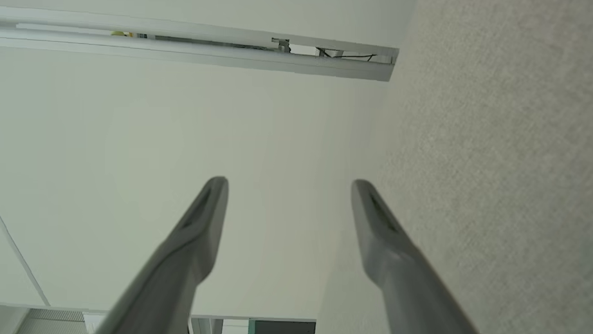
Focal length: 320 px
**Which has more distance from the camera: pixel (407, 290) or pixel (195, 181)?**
pixel (195, 181)

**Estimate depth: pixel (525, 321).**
14.7 cm

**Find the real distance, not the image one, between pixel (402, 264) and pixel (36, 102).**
85.9 cm

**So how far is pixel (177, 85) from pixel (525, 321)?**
68.3 cm

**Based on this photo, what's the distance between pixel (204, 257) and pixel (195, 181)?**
77.1 cm

